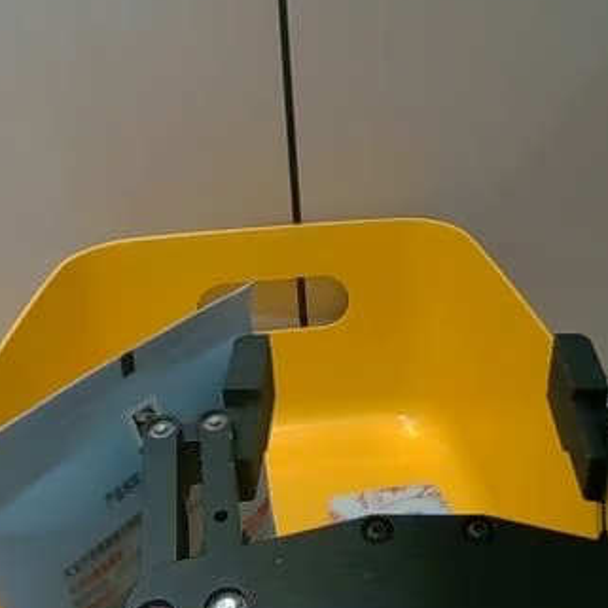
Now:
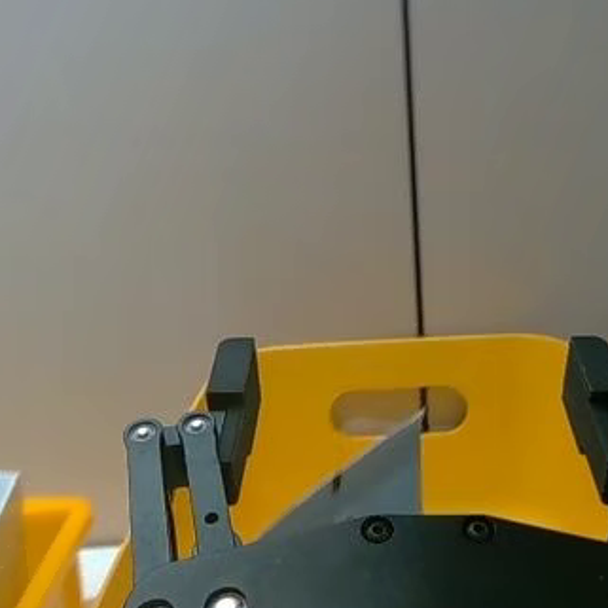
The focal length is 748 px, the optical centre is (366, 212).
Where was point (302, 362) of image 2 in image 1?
[164, 254]
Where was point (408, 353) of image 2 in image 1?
[283, 241]
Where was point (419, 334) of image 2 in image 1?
[295, 218]
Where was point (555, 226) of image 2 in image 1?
[445, 100]
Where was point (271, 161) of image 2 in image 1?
[118, 21]
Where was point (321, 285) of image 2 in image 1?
[183, 166]
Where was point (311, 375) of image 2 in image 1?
[175, 269]
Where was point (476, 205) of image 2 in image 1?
[358, 75]
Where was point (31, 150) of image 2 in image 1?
out of view
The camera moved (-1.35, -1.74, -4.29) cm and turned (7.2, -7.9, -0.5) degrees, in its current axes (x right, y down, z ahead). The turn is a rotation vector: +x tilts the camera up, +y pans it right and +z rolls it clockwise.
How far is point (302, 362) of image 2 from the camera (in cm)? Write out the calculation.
Same point in image 1: (164, 254)
Lens distortion: small
Corrected for the turn = (164, 254) rotated by (-7.2, 7.9, 0.5) degrees = (269, 346)
Parallax in x = 269 − 302 = -33 px
Pixels from centre = 269 − 366 = -97 px
Depth = (focal length × move right − pixels from centre × move ahead) ÷ parallax = (748 × (-1.35) − (-97) × (-4.29)) ÷ (-33) = (-1009.8 − 416.13) ÷ (-33) = -1425.93 ÷ (-33) = 43.2 cm
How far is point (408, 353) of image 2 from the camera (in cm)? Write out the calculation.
Same point in image 1: (283, 241)
Lens distortion: small
Corrected for the turn = (283, 241) rotated by (-7.2, 7.9, 0.5) degrees = (386, 336)
Parallax in x = 386 − 408 = -22 px
Pixels from centre = 386 − 366 = 20 px
Depth = (focal length × move right − pixels from centre × move ahead) ÷ parallax = (748 × (-1.35) − 20 × (-4.29)) ÷ (-22) = (-1009.8 − (-85.8)) ÷ (-22) = -924 ÷ (-22) = 42.0 cm
